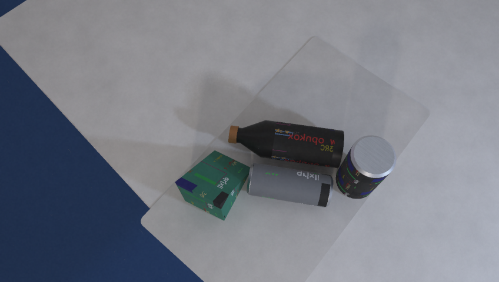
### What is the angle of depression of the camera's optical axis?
roughly 67°

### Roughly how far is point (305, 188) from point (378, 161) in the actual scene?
roughly 12.2 centimeters

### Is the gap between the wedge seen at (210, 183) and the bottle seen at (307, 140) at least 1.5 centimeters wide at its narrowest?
yes

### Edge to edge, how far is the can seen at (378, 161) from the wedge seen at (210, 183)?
roughly 14.3 centimeters

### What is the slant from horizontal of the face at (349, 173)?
roughly 90°

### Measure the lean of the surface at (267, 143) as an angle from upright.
roughly 56°

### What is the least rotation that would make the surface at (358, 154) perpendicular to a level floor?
roughly 90°

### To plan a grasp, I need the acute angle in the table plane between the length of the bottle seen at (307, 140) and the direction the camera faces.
roughly 81°

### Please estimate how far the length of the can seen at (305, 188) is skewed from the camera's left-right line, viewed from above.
roughly 10°

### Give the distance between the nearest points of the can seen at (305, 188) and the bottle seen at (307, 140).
roughly 1.4 centimeters

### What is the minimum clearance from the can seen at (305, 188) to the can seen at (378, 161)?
roughly 1.1 centimeters

